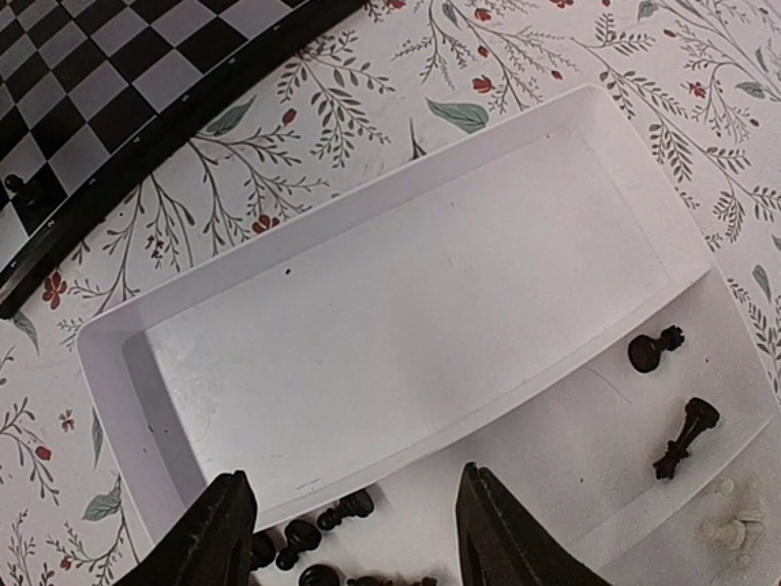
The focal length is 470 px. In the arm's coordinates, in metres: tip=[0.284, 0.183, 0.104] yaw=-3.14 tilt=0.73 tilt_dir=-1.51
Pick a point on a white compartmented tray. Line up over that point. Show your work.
White compartmented tray: pixel (327, 354)
Where the gripper would land: (363, 443)
Error right in the picture ≈ -0.015 m
Error up in the picture ≈ 0.039 m
Picture right, in the arm's axes = (cos(yaw), sin(yaw)) = (cos(-3.14), sin(-3.14)) = (-1.000, -0.002)
Picture up, in the arm's axes = (-sin(yaw), cos(yaw)) = (0.002, -1.000)
Move = error right × picture right + error up × picture up = -0.015 × (-1.000, -0.002) + 0.039 × (0.002, -1.000) = (0.015, -0.039) m
New position = tip + move = (0.284, 0.183) + (0.015, -0.039) = (0.299, 0.144) m
Length of the move = √(0.015² + (-0.039)²) = 0.042 m
Already lined up (within 0.02 m)? 0.042 ≥ 0.02, so no
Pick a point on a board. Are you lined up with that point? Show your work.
Board: pixel (127, 36)
Where the gripper would land: (363, 443)
Error right in the picture ≈ -0.135 m
Error up in the picture ≈ 0.221 m
Picture right, in the arm's axes = (cos(yaw), sin(yaw)) = (cos(-3.14), sin(-3.14)) = (-1.000, -0.002)
Picture up, in the arm's axes = (-sin(yaw), cos(yaw)) = (0.002, -1.000)
Move = error right × picture right + error up × picture up = -0.135 × (-1.000, -0.002) + 0.221 × (0.002, -1.000) = (0.135, -0.221) m
New position = tip + move = (0.284, 0.183) + (0.135, -0.221) = (0.419, -0.038) m
Length of the move = √(0.135² + (-0.221)²) = 0.259 m
Lined up (within 0.02 m)? 0.259 ≥ 0.02, so no
